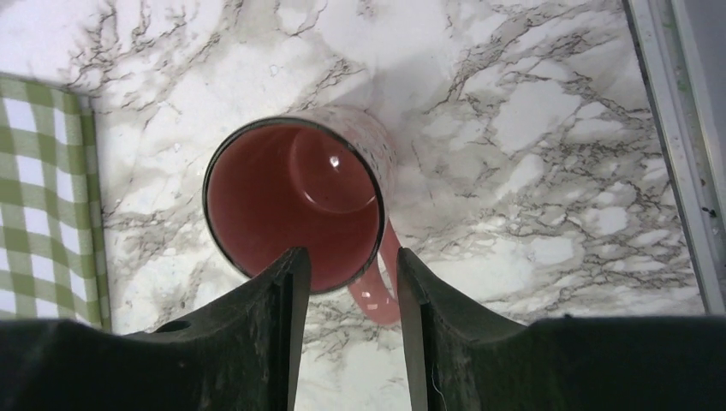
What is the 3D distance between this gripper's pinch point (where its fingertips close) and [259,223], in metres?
0.086

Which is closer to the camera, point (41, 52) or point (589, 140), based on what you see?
point (589, 140)

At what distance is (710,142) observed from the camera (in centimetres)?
24.1

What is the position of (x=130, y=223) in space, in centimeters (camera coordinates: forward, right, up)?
(32.5, -20.7, -1.4)

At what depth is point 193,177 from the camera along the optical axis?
0.993 ft

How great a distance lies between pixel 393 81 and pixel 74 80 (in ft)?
0.828

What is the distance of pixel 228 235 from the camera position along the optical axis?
7.26 inches

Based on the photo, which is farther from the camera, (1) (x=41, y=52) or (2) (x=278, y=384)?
(1) (x=41, y=52)

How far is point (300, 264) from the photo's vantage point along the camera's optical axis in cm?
12.7

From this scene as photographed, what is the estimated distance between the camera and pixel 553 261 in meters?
0.282

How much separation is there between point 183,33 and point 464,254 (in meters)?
0.267

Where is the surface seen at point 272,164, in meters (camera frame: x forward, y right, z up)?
(0.238, -0.059, 0.027)

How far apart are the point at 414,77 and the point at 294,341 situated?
20.0 centimetres

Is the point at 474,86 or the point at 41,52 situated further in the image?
the point at 41,52

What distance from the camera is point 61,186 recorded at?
304 mm

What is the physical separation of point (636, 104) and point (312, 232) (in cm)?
23.0

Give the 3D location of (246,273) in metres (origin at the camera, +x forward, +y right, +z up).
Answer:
(0.183, -0.058, -0.033)

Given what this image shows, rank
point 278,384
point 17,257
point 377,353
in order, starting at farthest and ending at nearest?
1. point 17,257
2. point 377,353
3. point 278,384

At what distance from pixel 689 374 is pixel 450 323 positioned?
0.147 feet

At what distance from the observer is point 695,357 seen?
0.031 meters

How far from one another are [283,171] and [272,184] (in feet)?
0.076

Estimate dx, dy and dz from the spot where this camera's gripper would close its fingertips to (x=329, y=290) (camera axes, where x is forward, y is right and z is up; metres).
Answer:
(0.030, -0.012, -0.021)

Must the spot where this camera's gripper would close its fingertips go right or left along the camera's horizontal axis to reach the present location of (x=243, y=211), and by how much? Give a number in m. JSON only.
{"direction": "left", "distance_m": 0.061}

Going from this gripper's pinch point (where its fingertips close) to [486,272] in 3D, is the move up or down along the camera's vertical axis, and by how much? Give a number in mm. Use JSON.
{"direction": "down", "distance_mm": 32}

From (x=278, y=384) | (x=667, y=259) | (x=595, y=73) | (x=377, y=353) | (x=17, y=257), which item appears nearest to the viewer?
(x=278, y=384)

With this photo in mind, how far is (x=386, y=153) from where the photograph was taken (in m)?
0.234

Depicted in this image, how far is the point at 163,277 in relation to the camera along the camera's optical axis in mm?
337
